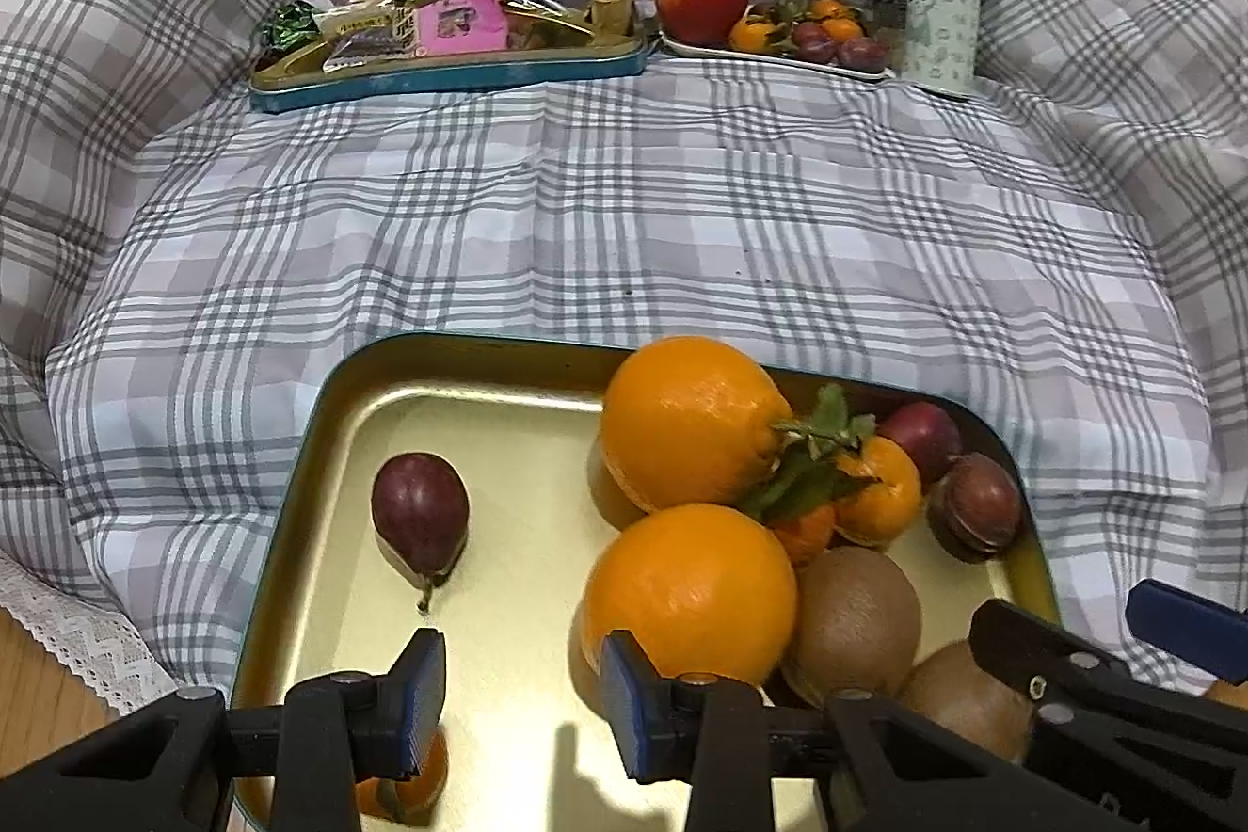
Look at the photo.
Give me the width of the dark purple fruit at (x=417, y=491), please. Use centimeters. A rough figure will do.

3 cm

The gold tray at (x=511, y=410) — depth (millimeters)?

305 mm

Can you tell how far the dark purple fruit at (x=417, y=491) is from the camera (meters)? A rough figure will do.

0.25 m

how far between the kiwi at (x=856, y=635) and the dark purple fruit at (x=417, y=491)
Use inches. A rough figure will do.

6 in

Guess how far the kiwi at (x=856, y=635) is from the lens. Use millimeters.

211 mm

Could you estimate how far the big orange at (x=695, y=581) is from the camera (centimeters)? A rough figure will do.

20 cm

